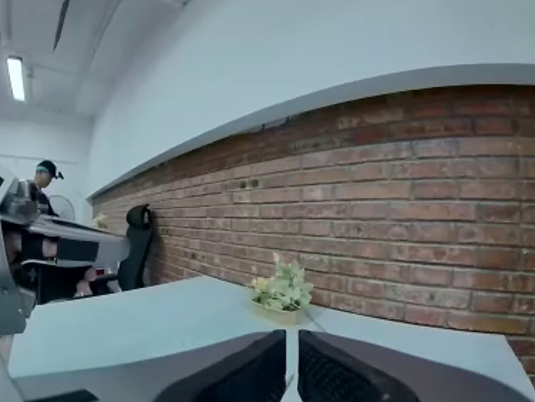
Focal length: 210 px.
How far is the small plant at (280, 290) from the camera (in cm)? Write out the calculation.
True size ~ 15.3 cm
Edge pixels: (266, 307), (301, 268)
Size in pixels = sqrt((301 - 266)**2 + (307 - 268)**2) = 52 px
Depth = focal length * true size / size in pixels = 210 * 15.3 / 52 = 61.8 cm
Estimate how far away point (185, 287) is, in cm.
83.3
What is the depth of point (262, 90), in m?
0.663
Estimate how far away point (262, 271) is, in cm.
83.5
